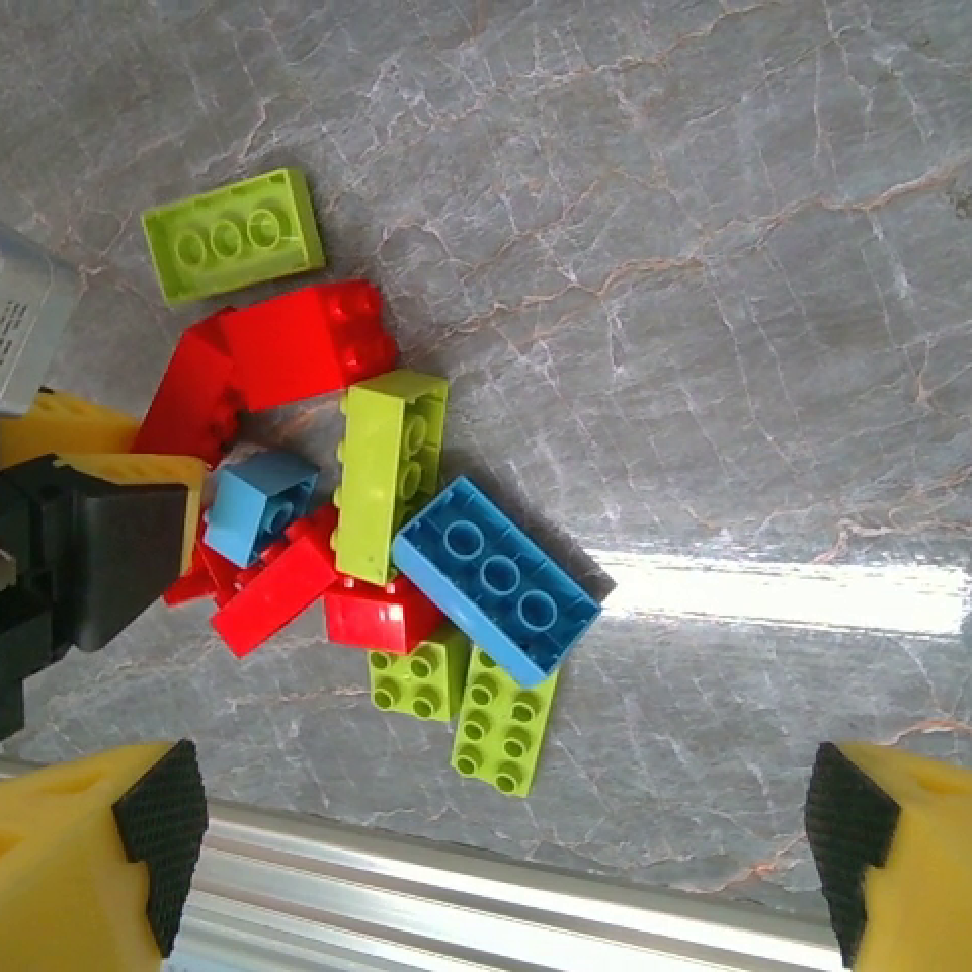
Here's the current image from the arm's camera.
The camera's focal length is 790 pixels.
### Suppose a coordinate system puts the green brick located at (241, 233) at a lower x than the light-blue studded plastic brick located at (476, 565). Toward which image side, right or left, does x increase?
right

### If the light-blue studded plastic brick located at (476, 565) were in the middle of the frame, which direction, right or left, would the camera turn to put the green brick located at (241, 233) there instead?
left

### In pixel coordinates with the origin at the top-left and y increasing downward, which has the larger y value: the green brick located at (241, 233) or the light-blue studded plastic brick located at (476, 565)?
the light-blue studded plastic brick

